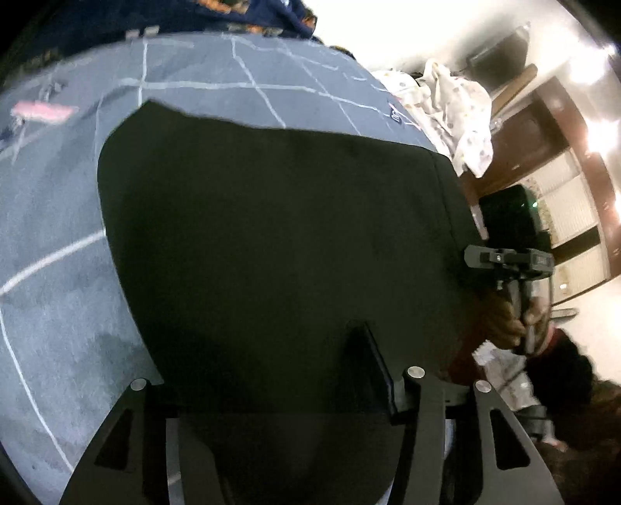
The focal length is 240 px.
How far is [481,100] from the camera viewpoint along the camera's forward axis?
72.2 cm

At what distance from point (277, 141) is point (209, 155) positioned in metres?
0.049

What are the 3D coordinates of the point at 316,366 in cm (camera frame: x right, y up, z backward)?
(0.3, -5.2, -11.2)

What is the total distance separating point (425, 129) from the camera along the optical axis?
2.301ft

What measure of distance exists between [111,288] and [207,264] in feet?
0.186

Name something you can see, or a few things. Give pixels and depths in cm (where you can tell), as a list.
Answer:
- white patterned cloth (458,113): 70.5 cm
- grey-blue sheet (58,280)

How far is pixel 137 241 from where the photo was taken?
0.090 m

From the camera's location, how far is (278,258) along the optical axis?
12.1cm

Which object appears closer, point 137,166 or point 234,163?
point 137,166

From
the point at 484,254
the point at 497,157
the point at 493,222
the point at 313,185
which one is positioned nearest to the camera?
the point at 313,185

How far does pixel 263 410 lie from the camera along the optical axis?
9.3cm

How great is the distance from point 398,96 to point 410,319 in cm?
89.5

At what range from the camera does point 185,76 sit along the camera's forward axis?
155 mm

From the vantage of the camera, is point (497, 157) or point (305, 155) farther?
point (497, 157)

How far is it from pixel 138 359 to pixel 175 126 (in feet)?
0.444

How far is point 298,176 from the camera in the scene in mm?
143

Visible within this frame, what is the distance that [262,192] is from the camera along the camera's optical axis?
0.127m

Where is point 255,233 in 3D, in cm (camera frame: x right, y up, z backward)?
(-2.8, 1.5, -11.9)
